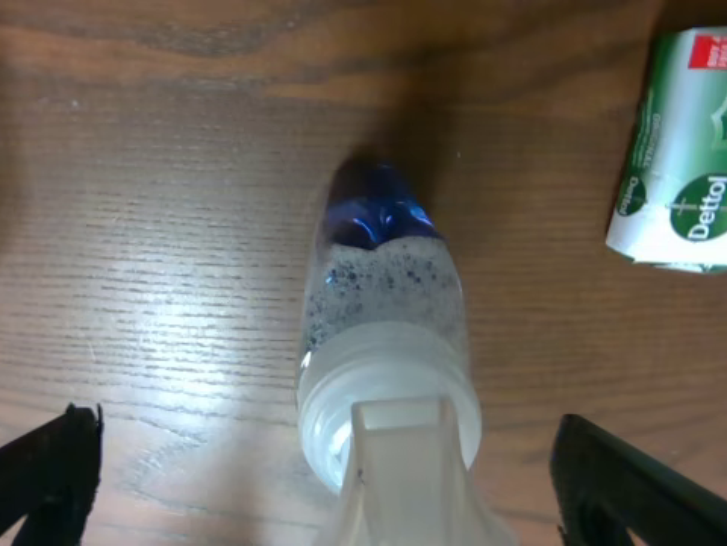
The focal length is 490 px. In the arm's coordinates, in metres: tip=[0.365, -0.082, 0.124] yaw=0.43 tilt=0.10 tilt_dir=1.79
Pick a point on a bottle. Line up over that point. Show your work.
Bottle: pixel (386, 396)
Where the gripper would land: (322, 418)
Error right in the picture ~ 0.012 m
Error up in the picture ~ 0.009 m
Picture right, in the arm's axes = (cos(yaw), sin(yaw)) = (cos(0.43), sin(0.43)) = (0.909, 0.417)
Picture up, in the arm's axes = (-sin(yaw), cos(yaw)) = (-0.417, 0.909)
Move = error right * picture right + error up * picture up = 0.012 * (0.909, 0.417) + 0.009 * (-0.417, 0.909) = (0.007, 0.013) m
Target = tip + move = (0.365, -0.082) + (0.007, 0.013) = (0.372, -0.069) m
Length of the move = sqrt(0.007**2 + 0.013**2) = 0.015 m
Lined up before the move (within 0.02 m)? 0.015 < 0.02, so yes
